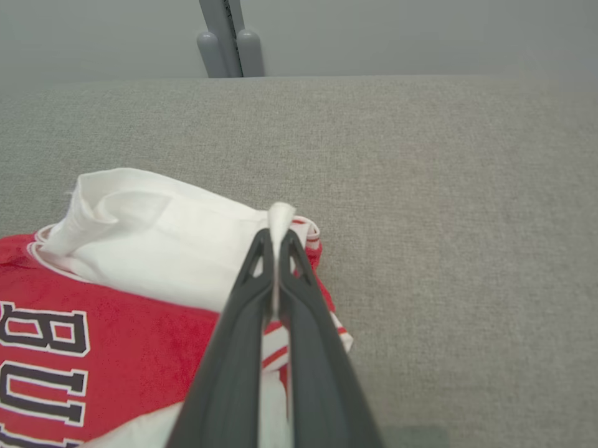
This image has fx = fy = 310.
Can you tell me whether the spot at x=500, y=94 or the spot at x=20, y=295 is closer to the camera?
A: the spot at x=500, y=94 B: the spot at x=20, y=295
B
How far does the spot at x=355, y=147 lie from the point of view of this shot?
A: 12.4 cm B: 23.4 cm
B
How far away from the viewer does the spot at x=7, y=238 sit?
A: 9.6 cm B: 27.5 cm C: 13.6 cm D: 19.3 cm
D
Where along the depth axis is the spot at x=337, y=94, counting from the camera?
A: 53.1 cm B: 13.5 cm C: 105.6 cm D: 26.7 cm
D
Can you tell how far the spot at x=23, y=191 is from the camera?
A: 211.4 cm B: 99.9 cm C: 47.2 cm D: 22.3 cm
D
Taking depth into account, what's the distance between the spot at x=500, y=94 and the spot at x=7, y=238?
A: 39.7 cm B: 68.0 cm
A
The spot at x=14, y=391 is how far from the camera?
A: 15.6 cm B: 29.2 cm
A
